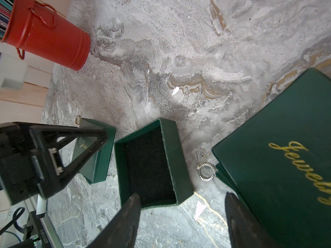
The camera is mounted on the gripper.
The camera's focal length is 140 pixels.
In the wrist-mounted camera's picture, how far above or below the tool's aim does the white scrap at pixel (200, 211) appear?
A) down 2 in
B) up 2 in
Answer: A
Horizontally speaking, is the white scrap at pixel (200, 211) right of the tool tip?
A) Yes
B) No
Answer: A
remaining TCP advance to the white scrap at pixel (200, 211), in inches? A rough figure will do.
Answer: 1 in.
